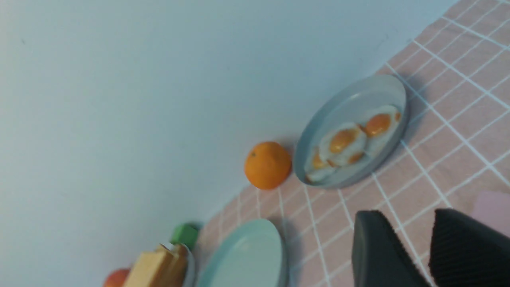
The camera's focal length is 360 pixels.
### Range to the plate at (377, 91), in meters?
0.502 m.

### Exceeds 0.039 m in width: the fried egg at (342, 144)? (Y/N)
Y.

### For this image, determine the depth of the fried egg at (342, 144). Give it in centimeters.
46.8 cm.

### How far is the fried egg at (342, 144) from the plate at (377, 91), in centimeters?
9.9 cm.

